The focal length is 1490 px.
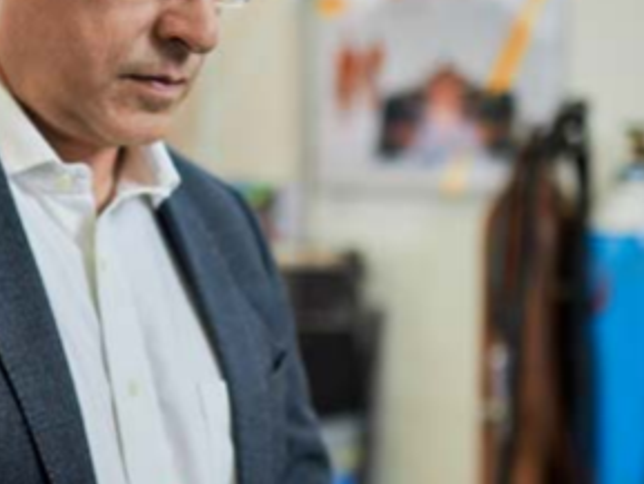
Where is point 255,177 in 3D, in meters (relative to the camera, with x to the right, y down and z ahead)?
(-0.17, -0.16, 3.73)

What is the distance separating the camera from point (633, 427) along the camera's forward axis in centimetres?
285

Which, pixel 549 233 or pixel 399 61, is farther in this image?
pixel 399 61

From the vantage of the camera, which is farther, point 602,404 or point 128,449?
point 602,404

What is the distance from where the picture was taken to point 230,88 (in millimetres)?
3722

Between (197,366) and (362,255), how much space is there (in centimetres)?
216

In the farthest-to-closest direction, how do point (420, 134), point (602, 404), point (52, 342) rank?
point (420, 134), point (602, 404), point (52, 342)

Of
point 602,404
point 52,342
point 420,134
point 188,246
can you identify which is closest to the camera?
point 52,342

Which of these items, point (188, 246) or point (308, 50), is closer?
point (188, 246)

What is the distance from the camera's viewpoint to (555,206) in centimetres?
294

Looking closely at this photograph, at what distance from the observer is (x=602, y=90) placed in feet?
10.4

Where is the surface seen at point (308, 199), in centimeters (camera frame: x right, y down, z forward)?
(-3, -10, 364)

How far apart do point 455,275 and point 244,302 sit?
6.39 ft

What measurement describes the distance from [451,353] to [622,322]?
0.62m

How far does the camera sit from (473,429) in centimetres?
336

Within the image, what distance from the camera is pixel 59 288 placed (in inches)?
49.5

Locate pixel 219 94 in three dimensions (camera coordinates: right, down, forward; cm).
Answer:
(-26, -37, 373)

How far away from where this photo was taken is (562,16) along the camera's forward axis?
319 cm

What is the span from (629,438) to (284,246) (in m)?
1.03

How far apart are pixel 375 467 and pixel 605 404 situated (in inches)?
31.7

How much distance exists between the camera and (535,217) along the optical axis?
2926mm

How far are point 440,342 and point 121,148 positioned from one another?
2089mm

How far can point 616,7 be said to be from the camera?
3128 millimetres
